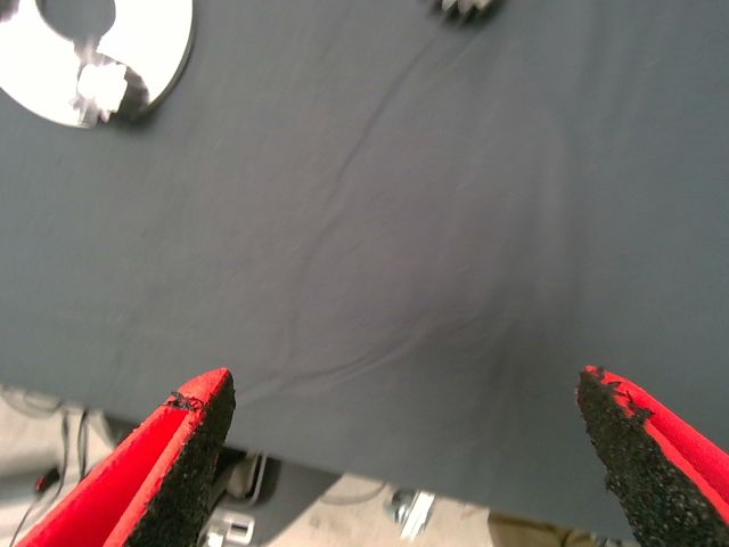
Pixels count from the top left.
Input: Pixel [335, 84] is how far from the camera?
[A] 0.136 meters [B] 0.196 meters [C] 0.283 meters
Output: C
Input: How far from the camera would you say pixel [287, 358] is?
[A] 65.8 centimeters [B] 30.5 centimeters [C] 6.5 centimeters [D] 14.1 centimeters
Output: B
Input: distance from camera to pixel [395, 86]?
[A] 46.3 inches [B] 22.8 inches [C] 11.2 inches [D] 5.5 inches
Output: C
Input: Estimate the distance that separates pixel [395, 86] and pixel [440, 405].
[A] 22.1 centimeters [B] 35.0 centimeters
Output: A
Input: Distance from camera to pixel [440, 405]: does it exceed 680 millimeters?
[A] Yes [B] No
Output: B
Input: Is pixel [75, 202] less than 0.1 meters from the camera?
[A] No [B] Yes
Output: A
